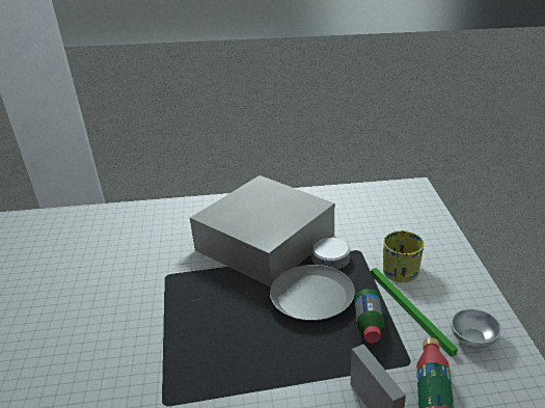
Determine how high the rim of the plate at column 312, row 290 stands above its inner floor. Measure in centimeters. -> ~1.6 centimetres
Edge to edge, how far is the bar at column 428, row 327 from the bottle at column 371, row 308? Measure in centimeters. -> ~4.2 centimetres
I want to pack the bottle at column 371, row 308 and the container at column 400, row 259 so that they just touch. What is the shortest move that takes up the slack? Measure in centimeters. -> ~9.3 centimetres
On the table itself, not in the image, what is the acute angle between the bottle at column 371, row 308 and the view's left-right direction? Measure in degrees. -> ~87°
